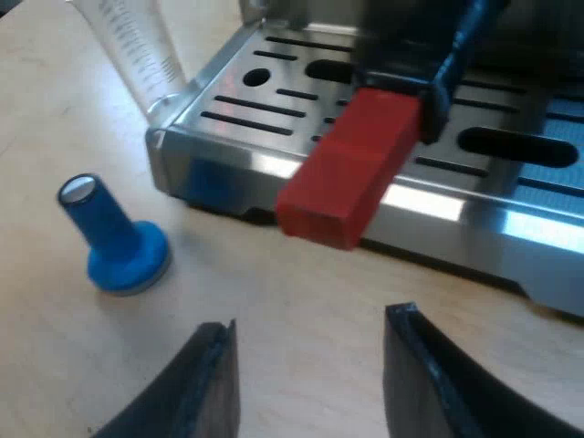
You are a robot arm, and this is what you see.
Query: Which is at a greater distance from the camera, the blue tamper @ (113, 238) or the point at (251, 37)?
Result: The point at (251, 37) is farther.
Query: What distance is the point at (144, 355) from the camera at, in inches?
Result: About 12.2 inches.
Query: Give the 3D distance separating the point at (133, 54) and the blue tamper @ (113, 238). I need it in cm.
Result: Roughly 14.1 centimeters.
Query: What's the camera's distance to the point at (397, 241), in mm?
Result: That's 286 millimeters.
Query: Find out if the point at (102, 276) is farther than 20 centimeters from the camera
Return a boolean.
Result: true
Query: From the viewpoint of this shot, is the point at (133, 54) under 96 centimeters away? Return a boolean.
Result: true
